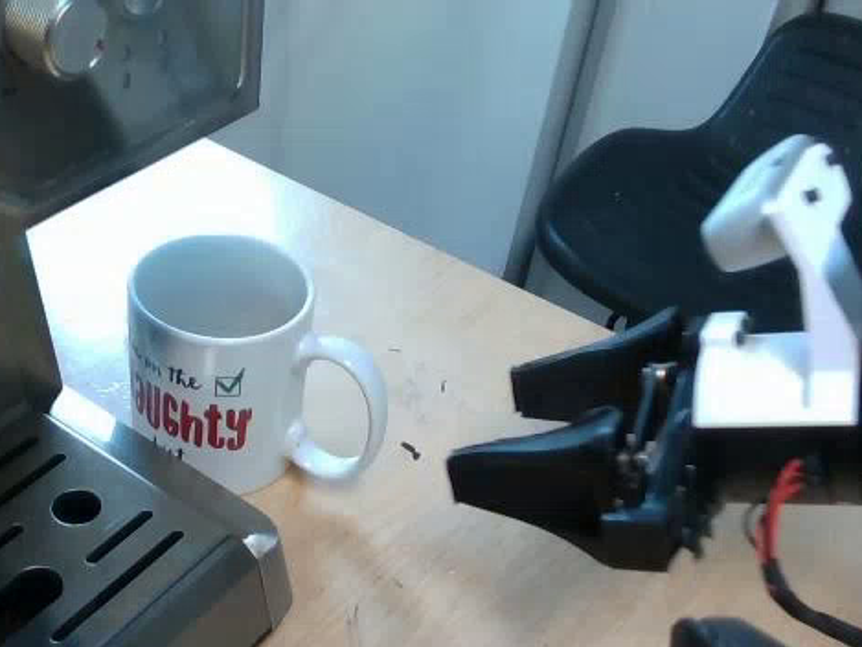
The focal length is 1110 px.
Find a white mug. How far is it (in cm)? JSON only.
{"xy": [225, 344], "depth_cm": 45.1}
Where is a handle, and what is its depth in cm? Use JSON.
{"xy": [335, 350], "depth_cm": 47.2}
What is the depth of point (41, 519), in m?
0.423
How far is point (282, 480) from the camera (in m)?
0.530
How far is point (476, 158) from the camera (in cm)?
137.7
